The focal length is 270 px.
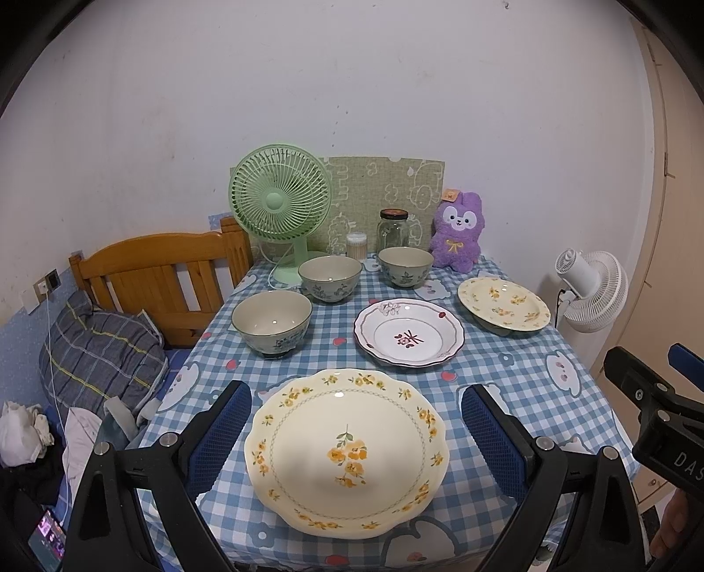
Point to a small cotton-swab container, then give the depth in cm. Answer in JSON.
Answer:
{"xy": [357, 244], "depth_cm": 67.8}

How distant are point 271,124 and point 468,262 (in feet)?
2.072

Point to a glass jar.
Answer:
[393,229]

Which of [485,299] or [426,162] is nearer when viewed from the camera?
[485,299]

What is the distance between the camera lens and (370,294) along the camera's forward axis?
573mm

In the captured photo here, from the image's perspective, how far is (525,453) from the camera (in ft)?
0.207

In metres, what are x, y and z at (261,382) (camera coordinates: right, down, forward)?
(-0.136, 0.108, 0.365)

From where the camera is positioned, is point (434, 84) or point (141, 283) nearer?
point (434, 84)

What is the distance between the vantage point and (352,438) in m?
0.282

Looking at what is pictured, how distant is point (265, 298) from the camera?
434 mm

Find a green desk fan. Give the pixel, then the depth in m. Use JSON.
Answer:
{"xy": [280, 207], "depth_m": 0.481}

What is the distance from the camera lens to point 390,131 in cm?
58.6

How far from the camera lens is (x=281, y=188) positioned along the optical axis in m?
0.458

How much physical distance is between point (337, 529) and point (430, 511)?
97mm

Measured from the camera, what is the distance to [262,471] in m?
0.226

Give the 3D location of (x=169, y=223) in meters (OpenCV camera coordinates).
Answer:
(-0.594, -0.269, 0.684)

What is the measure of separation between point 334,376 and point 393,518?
19.0 cm

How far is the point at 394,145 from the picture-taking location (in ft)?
1.992

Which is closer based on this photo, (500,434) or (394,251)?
(500,434)

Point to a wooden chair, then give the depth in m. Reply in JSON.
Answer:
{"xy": [163, 282], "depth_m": 0.771}

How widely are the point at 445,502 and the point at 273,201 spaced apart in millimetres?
537

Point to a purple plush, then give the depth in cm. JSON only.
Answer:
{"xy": [458, 238], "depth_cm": 63.1}
